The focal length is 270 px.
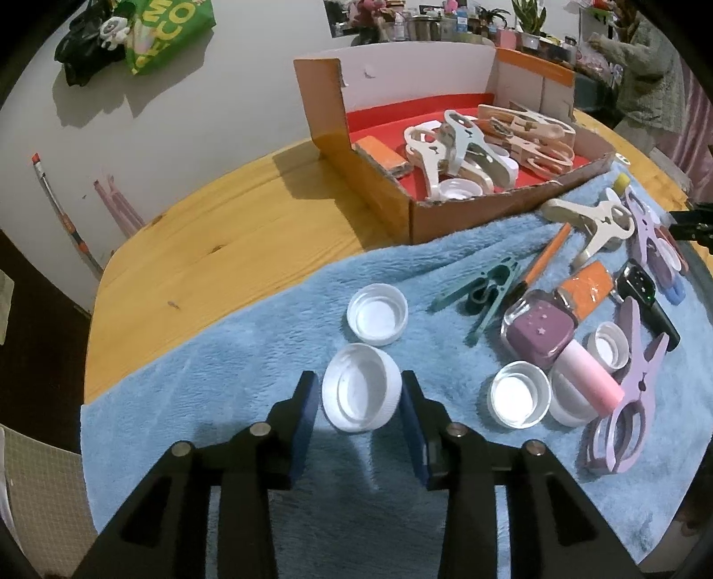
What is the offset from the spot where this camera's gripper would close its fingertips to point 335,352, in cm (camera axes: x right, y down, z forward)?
(-1.1, -1.2, 0.8)

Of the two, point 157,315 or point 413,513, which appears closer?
point 413,513

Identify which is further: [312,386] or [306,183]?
[306,183]

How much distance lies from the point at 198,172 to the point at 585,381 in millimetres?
1280

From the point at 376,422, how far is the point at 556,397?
0.09 m

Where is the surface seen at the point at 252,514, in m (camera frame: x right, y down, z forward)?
(-0.024, 0.046, 0.045)

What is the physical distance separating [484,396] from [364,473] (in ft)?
0.22

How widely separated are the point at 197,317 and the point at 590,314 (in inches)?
10.65

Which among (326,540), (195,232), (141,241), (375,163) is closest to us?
(326,540)

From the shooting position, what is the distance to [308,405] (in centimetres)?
10.0

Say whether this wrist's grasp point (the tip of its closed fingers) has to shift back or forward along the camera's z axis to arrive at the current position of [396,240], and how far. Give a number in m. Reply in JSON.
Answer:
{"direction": "forward", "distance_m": 0.045}

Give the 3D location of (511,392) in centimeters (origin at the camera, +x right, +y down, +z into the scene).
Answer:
(7.5, 4.0, 11.3)

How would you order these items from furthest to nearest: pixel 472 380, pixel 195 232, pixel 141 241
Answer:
pixel 141 241 > pixel 195 232 > pixel 472 380

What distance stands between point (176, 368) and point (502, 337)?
0.20 metres

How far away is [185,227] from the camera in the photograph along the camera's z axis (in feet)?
0.80

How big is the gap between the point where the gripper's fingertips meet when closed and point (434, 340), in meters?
0.04

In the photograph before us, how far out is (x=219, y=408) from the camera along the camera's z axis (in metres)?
0.13

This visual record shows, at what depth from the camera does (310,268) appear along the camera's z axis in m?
0.18

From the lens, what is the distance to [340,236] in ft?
0.63

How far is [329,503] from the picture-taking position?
10.0 cm

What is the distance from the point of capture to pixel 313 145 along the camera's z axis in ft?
0.92

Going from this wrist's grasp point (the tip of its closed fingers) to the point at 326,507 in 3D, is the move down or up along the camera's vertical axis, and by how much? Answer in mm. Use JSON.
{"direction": "down", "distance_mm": 54}

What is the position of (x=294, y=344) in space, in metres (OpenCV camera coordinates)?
(-0.033, 0.019, 0.142)

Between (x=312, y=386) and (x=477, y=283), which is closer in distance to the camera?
(x=312, y=386)

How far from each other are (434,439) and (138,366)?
0.720ft

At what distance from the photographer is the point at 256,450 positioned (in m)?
0.07

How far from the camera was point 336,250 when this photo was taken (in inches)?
7.34
